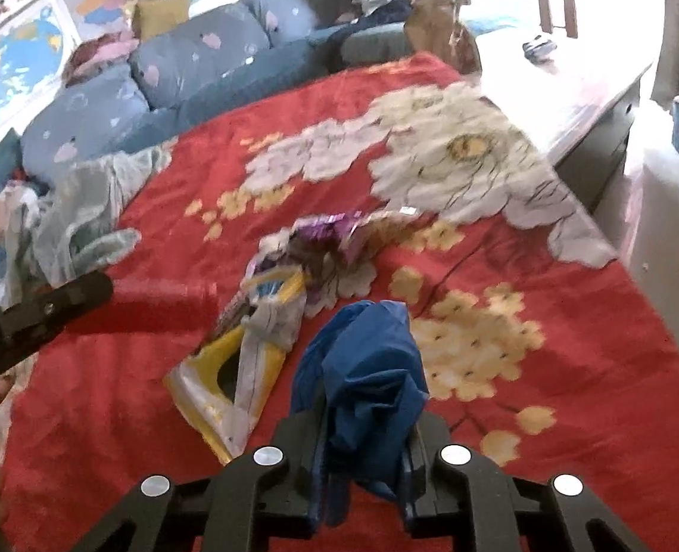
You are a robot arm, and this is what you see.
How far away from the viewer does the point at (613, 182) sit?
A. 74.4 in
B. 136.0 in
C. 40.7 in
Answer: C.
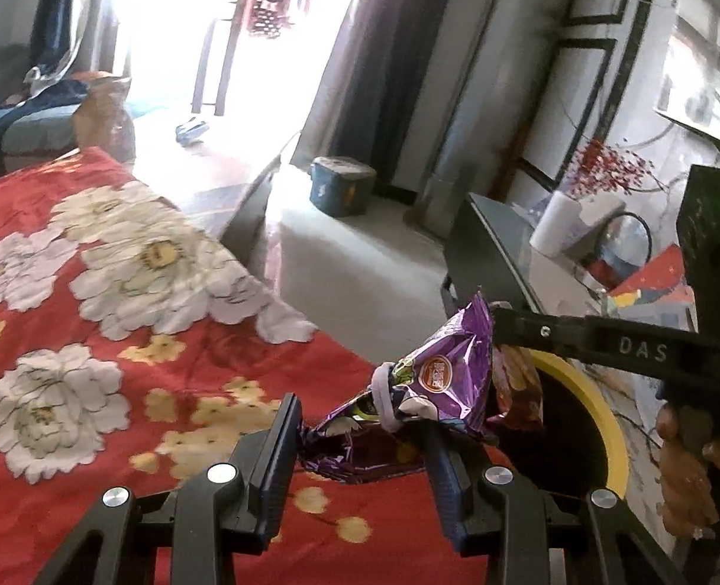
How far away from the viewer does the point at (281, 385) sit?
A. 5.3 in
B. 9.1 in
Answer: B.
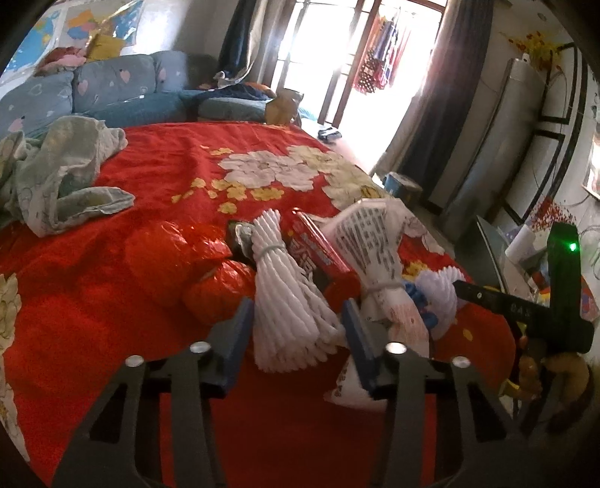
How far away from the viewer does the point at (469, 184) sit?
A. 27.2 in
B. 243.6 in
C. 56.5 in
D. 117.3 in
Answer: C.
